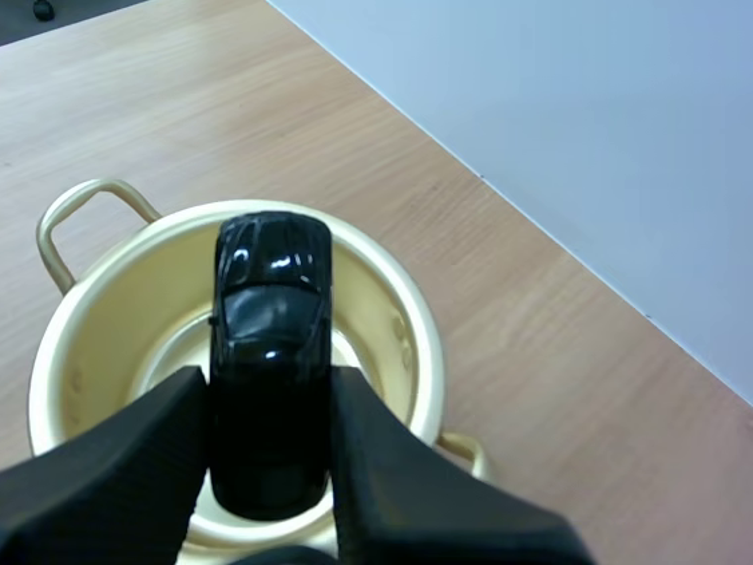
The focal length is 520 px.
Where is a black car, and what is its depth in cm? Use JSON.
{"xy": [272, 284], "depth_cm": 11.6}
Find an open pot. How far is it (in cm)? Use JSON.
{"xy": [389, 313], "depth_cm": 22.7}
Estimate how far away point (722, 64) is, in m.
0.22
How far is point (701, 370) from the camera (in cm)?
29.3
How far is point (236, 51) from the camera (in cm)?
44.8
